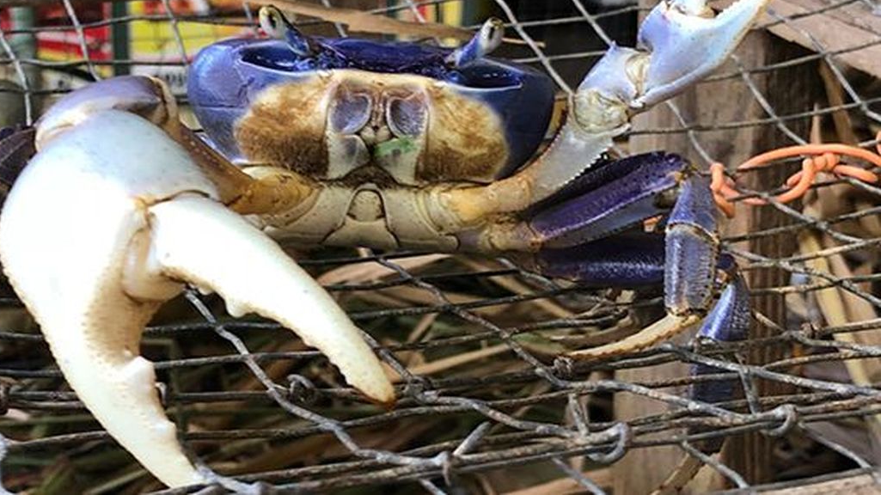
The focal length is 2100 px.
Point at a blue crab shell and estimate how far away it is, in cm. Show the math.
Pixel: (379, 69)
Edge pixels: (190, 94), (552, 119)
Size in pixels = √((552 - 190)² + (119 - 94)²) = 363 px
Physical size ≈ 9.0 cm
Distance from the camera = focal length · physical size / size in pixels = 2100 · 9.0 / 363 = 52.1 cm
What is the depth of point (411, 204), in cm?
53.1
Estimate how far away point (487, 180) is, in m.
0.54
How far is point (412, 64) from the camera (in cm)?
51.8
